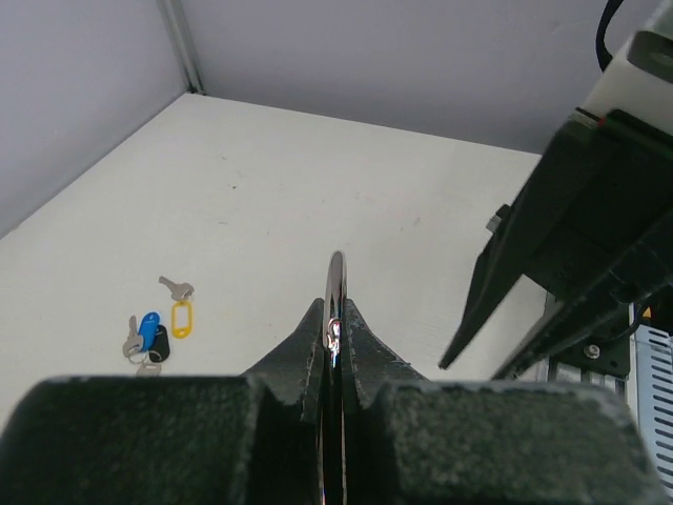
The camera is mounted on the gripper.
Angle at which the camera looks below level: 49°
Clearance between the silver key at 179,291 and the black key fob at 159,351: 4 centimetres
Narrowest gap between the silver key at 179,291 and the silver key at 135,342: 4 centimetres
